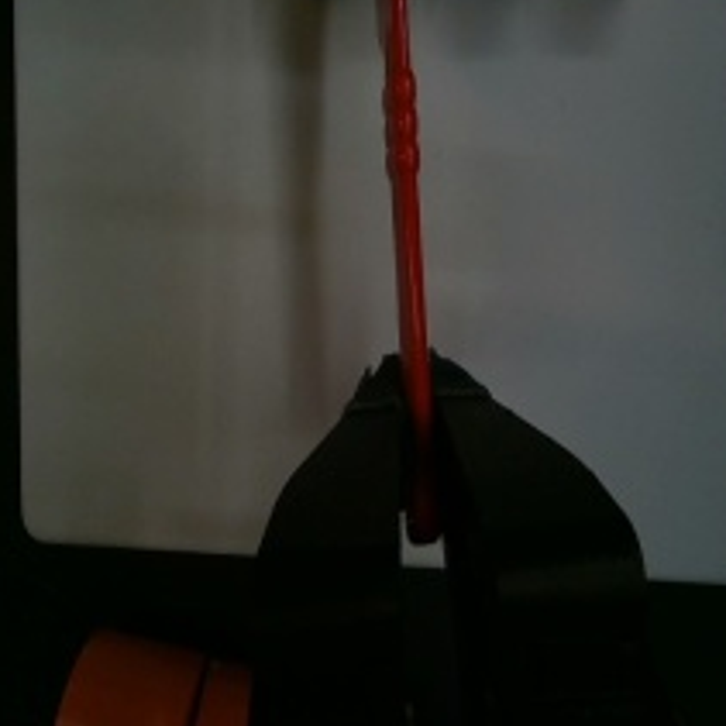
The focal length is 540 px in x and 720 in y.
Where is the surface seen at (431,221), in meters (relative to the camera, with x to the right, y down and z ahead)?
(0.024, -0.037, 0.185)

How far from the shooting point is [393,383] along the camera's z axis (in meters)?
0.12

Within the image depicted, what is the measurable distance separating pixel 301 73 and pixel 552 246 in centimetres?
9.7

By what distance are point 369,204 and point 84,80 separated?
0.320 feet

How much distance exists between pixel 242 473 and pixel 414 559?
0.07 metres

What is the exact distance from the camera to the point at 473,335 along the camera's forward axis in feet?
0.62

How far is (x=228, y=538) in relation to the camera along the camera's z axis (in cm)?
19.9

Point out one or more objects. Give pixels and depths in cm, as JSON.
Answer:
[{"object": "orange toy", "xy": [142, 713], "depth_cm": 17.7}]

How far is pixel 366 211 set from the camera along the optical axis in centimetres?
18.4

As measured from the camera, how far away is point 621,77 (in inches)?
7.04

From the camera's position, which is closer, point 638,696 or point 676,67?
point 638,696

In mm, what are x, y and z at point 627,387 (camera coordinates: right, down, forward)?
(98, 7, 193)

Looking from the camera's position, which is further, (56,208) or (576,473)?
(56,208)

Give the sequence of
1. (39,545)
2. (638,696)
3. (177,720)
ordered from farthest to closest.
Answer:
(39,545) > (177,720) > (638,696)

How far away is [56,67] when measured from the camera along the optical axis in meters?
0.18

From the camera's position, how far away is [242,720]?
17.6 cm

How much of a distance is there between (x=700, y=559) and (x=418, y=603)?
0.363 feet

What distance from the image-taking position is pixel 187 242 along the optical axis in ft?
0.61
